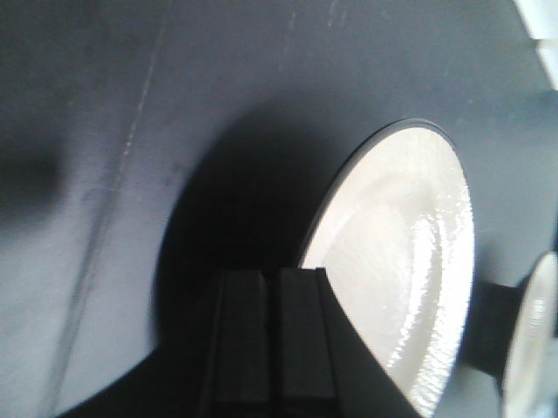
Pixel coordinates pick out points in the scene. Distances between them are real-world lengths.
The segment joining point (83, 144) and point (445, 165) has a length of 214mm.
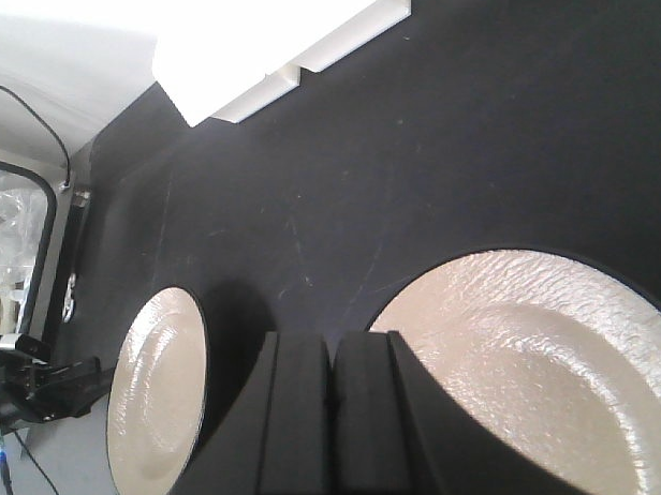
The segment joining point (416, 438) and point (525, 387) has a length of 229mm.
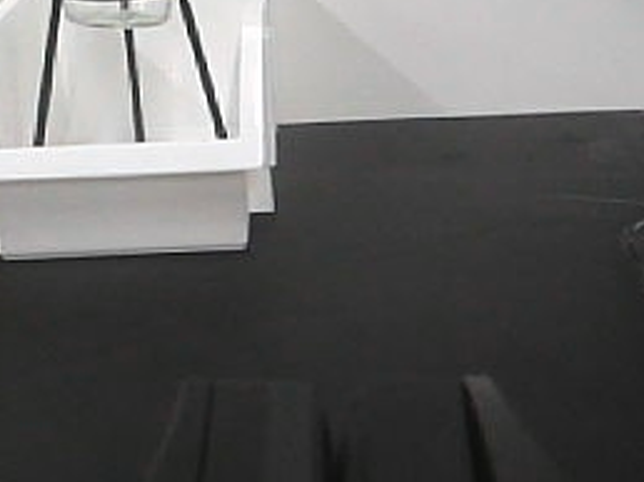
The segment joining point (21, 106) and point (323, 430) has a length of 611mm.
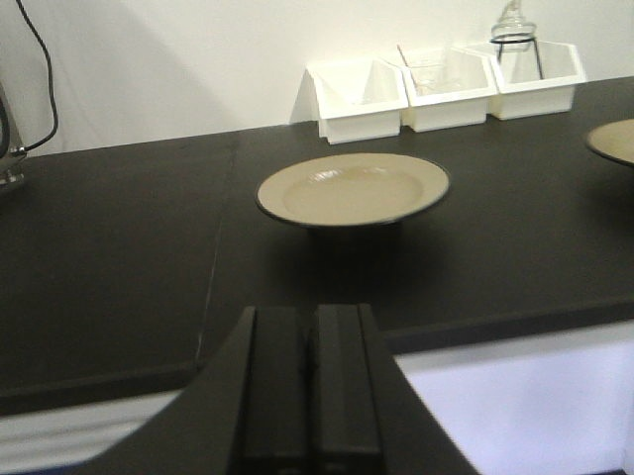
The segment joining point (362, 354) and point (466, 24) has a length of 1086mm.
